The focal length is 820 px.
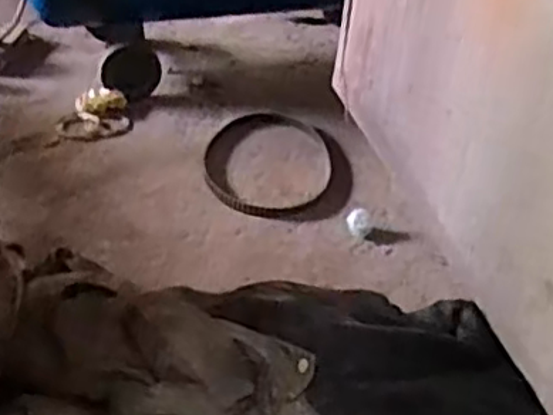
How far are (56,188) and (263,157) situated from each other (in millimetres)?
378

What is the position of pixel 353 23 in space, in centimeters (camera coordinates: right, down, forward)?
(12.3, -29.5, 133.0)

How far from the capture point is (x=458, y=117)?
41.04 inches

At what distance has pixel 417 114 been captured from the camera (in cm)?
113.9

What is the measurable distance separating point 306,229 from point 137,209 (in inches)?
11.37

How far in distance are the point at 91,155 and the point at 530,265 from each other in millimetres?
887

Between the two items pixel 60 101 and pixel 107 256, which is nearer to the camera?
pixel 107 256

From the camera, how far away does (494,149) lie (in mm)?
973

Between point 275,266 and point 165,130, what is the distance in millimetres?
454

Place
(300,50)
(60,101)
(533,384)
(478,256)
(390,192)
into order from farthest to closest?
(300,50), (60,101), (390,192), (478,256), (533,384)

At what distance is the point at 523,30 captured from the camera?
2.931ft

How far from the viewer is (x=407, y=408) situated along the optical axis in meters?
0.893

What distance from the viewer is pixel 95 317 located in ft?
3.179

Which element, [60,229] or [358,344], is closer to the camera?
[358,344]

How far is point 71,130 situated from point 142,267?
455 millimetres

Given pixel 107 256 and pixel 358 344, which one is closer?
pixel 358 344

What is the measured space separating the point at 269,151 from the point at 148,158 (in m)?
0.226

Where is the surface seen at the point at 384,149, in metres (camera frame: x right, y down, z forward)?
(0.170, -0.090, 1.296)

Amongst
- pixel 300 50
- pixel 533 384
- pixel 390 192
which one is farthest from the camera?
pixel 300 50

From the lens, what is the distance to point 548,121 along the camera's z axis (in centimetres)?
86.5

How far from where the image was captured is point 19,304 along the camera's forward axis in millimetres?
999

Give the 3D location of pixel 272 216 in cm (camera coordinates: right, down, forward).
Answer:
(-0.7, 1.6, 138.7)

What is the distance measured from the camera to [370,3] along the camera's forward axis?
4.123 ft
